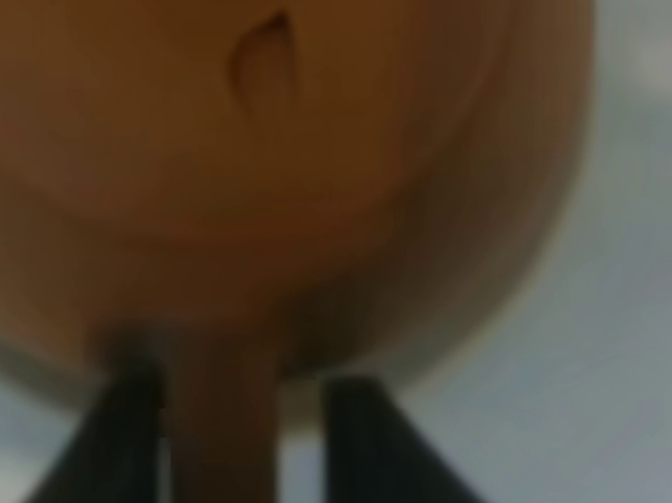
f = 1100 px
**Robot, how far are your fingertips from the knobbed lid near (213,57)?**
40 millimeters.

